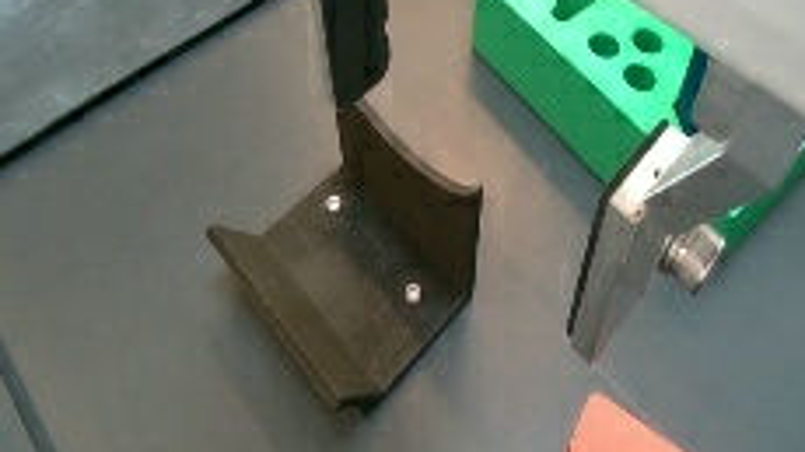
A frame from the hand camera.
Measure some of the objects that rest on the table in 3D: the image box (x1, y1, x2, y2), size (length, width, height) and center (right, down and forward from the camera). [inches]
- black plastic bracket: [206, 105, 483, 406]; [4.6, 4.1, 2.4]; [-1.4, 0.8, 12.7] in

